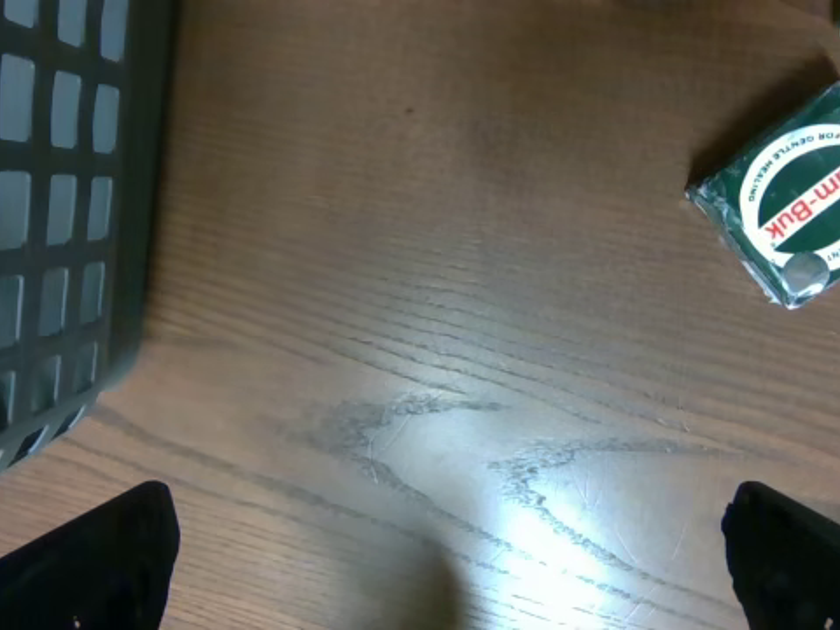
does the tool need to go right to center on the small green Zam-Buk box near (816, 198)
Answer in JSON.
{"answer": true}

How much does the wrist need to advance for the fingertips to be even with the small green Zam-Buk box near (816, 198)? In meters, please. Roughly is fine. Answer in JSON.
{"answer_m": 0.14}

